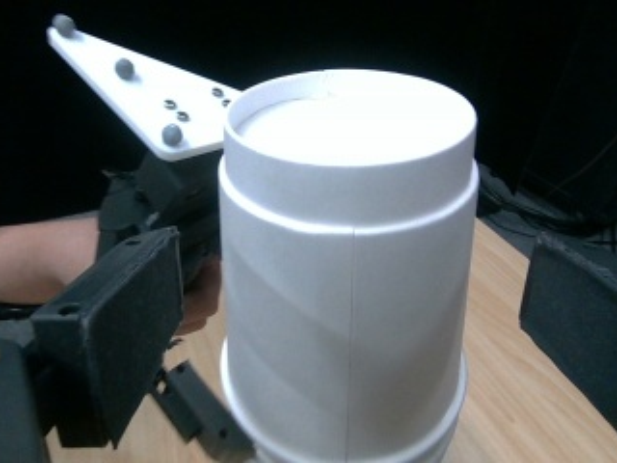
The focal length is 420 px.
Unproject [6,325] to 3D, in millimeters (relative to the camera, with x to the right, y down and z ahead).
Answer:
(-926, 287, 1281)

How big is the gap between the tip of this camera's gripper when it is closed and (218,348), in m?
0.37

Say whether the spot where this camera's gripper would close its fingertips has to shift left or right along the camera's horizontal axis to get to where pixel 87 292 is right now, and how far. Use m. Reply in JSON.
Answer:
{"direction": "left", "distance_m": 0.044}

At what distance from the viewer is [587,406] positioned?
1.325ft

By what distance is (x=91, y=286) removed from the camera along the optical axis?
0.222ft

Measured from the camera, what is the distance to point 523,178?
5.326 feet

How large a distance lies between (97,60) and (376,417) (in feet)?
0.51

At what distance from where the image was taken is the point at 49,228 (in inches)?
9.70

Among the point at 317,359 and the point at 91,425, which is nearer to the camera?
the point at 91,425

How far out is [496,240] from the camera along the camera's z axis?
1.958 feet

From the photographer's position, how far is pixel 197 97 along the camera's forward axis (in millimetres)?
163

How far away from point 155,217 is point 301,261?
10.2 cm

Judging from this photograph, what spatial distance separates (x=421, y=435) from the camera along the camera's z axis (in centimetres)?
12.9

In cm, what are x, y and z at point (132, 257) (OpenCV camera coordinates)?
(-3.2, 0.5, 7.6)

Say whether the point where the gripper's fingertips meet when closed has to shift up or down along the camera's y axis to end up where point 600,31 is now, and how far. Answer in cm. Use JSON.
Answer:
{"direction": "up", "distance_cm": 59.3}

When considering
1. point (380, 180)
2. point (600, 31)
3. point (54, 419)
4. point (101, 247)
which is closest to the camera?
point (54, 419)

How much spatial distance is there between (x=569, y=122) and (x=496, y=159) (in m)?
0.27

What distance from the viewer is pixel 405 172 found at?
8.8cm

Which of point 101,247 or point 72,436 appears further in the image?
point 101,247

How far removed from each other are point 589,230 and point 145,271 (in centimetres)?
185.5

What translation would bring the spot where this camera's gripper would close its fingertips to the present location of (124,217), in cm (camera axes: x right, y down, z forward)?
(-8.5, -1.2, 6.1)

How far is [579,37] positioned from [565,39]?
37 mm

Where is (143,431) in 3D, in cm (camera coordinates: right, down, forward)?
(-14.9, 18.1, 37.8)

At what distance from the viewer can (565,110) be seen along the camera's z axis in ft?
4.57

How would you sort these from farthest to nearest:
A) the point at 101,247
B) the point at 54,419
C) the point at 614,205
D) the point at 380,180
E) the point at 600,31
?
1. the point at 614,205
2. the point at 600,31
3. the point at 101,247
4. the point at 380,180
5. the point at 54,419

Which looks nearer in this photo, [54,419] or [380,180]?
[54,419]

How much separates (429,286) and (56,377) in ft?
0.26
